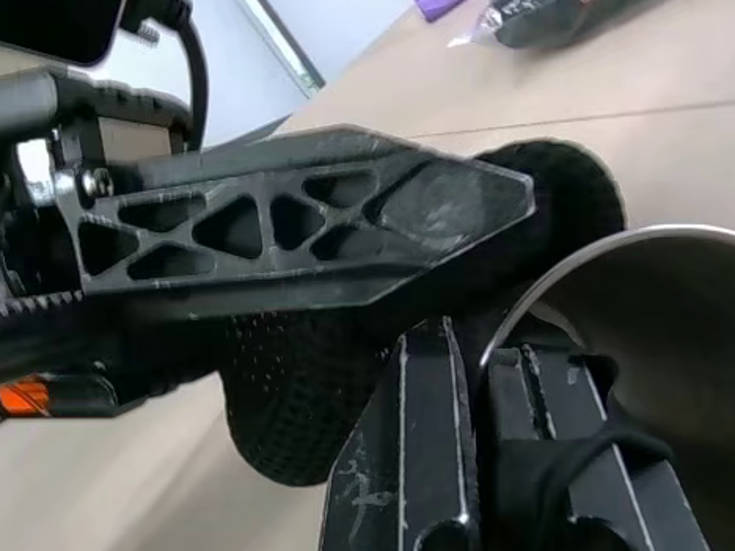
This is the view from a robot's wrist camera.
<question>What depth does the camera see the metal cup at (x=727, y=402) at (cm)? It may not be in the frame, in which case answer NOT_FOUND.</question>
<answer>It's about 10.3 centimeters away.</answer>
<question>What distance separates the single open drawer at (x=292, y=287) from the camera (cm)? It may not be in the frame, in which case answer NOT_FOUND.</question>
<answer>NOT_FOUND</answer>
